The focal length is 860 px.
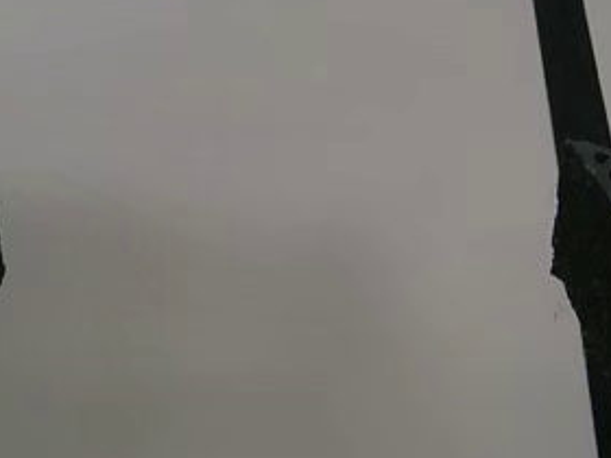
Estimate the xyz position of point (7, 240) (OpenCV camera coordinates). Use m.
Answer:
(-0.115, 0.004, 0.336)

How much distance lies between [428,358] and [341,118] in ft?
0.39

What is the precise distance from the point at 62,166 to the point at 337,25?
0.474 feet

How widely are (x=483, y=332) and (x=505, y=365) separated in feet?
0.05

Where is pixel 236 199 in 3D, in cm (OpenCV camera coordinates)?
(-2.7, -1.2, 34.5)

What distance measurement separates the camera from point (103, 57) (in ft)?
1.30

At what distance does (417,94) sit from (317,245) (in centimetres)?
9.2

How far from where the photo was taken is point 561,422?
0.29m

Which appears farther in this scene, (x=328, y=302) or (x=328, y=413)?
(x=328, y=302)

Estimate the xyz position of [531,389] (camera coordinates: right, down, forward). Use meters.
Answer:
(0.077, 0.055, 0.294)

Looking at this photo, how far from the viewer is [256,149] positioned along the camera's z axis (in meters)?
0.36

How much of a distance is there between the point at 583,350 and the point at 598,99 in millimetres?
127

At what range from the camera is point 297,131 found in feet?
1.20

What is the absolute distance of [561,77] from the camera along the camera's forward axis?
15.01 inches

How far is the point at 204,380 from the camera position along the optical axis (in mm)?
299

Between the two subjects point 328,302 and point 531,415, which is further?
point 328,302

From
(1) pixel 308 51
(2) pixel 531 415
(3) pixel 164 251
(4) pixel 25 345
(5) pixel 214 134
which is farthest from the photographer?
(1) pixel 308 51

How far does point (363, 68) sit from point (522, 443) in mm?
183

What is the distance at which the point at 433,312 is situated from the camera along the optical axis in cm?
31.2

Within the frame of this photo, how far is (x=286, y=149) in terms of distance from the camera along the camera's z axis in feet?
1.18

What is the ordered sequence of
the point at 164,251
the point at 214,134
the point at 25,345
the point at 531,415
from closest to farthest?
the point at 531,415 → the point at 25,345 → the point at 164,251 → the point at 214,134

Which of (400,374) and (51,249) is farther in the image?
(51,249)

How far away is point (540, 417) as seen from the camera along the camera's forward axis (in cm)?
28.8
